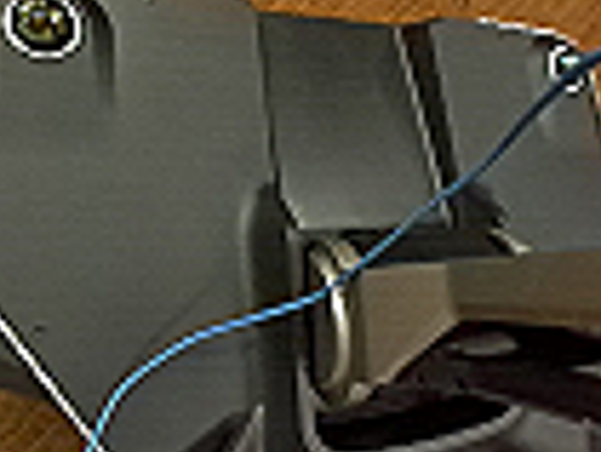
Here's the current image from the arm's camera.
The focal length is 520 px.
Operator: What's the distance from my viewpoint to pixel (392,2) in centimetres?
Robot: approx. 83.4 cm
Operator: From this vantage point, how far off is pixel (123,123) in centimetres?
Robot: approx. 41.7 cm
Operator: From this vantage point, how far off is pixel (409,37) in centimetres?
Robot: approx. 56.3 cm
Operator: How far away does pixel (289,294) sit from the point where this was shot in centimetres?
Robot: approx. 41.4 cm
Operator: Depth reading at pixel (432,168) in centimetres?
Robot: approx. 53.6 cm
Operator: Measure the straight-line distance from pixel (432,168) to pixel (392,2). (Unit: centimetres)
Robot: approx. 42.8 cm
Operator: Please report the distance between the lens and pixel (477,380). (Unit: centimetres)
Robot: approx. 29.8 cm
